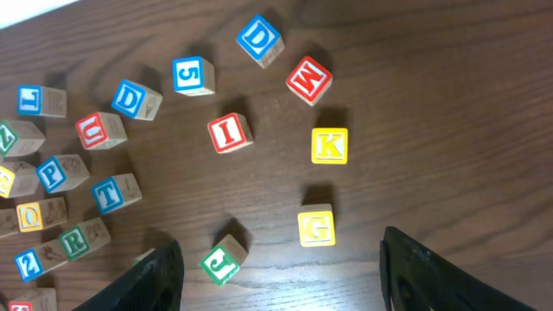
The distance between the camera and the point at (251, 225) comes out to 29 cm.
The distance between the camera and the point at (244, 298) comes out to 29 cm.
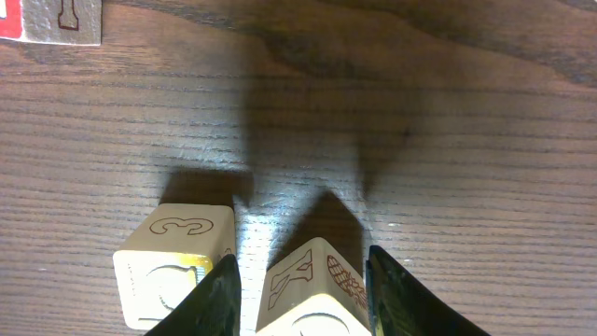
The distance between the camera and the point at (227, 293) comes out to 8 cm.
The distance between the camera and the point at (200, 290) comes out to 7 cm.
